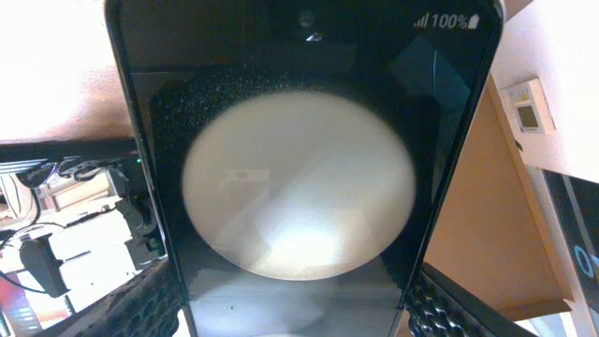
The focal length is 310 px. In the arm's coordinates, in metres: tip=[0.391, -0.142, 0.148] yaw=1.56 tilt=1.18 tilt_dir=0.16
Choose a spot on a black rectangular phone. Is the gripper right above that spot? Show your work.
Black rectangular phone: pixel (299, 188)
Going straight down, the gripper lands at: (296, 276)
Error right in the image ≈ 0.012 m
Error up in the image ≈ 0.022 m
Image right, in the arm's axes = (cos(yaw), sin(yaw)) = (cos(1.56), sin(1.56)) = (0.011, 1.000)
Image up, in the arm's axes = (-sin(yaw), cos(yaw)) = (-1.000, 0.011)
Move = error right × image right + error up × image up = 0.012 × (0.011, 1.000) + 0.022 × (-1.000, 0.011) = (-0.022, 0.012) m
New position = tip + move = (0.391, -0.142) + (-0.022, 0.012) = (0.369, -0.130) m
Length of the move = √((-0.022)² + 0.012²) = 0.025 m
Lined up (within 0.02 m)? 0.025 ≥ 0.02, so no
